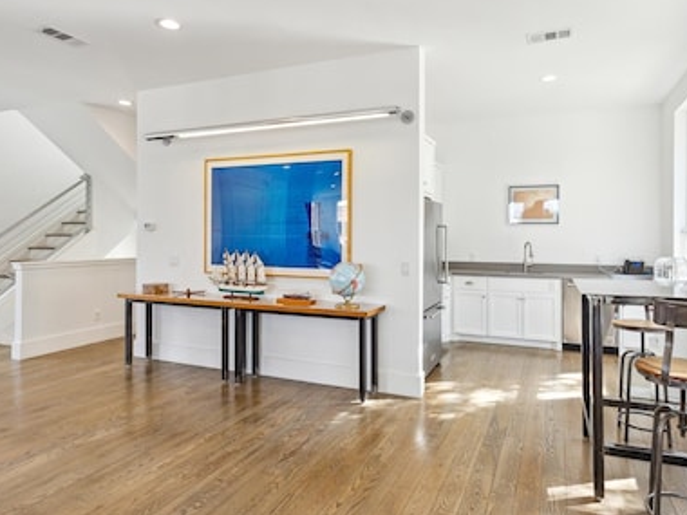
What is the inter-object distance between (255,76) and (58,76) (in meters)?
2.04

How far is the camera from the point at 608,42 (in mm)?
3836

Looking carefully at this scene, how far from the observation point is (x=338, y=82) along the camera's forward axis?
4.30 metres

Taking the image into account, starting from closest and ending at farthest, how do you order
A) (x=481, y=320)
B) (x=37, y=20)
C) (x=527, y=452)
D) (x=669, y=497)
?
(x=669, y=497)
(x=527, y=452)
(x=37, y=20)
(x=481, y=320)

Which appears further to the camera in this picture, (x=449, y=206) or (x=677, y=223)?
(x=449, y=206)

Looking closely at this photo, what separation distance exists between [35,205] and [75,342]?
3140mm

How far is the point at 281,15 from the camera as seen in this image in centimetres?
346

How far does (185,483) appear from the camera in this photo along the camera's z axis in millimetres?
2684

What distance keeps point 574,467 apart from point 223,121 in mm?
4132

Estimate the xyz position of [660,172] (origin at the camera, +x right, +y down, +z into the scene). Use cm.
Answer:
(375, -101, 562)

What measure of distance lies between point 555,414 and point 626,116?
4.08 meters

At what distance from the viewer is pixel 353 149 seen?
433 centimetres

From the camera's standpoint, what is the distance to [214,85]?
4.93 m

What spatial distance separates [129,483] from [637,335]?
477 centimetres

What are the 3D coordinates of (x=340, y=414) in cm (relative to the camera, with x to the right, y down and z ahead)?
(-1, 117, 372)

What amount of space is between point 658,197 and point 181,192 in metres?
5.45

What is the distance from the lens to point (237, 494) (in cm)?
257

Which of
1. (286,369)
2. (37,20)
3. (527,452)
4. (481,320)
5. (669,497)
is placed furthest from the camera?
(481,320)

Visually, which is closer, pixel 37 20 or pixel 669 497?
pixel 669 497

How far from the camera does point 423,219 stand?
14.1 feet

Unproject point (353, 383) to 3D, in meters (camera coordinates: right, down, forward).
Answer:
(0.10, 1.11, 4.40)

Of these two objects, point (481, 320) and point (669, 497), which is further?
point (481, 320)

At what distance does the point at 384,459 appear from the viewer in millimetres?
2950
